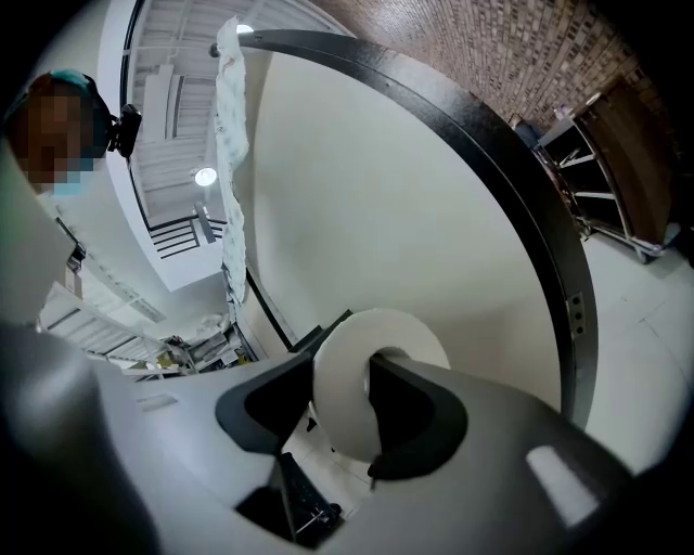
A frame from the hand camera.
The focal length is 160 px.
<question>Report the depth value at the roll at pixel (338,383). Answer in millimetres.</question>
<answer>79 mm.</answer>
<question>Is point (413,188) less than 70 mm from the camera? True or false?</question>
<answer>False.</answer>
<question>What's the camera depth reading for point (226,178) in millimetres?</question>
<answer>427 mm.</answer>
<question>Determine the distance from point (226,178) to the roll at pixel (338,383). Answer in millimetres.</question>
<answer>645 mm.</answer>
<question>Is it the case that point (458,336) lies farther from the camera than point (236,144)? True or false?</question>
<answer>False.</answer>
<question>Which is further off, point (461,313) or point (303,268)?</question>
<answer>Point (303,268).</answer>
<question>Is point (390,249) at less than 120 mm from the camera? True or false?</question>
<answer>False.</answer>
